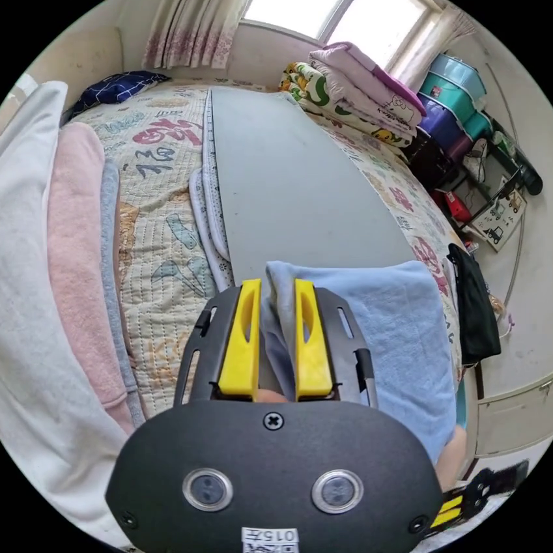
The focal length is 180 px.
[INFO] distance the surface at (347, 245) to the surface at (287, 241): 5.3 in.
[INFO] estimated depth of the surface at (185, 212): 11.9 in.
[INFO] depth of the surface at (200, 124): 18.0 in.
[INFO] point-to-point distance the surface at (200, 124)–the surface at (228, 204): 17.6 in.
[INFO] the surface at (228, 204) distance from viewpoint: 12.1 in.
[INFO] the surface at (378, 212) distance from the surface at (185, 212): 19.7 in.
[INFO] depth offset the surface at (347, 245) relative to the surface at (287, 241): 1.9 in.
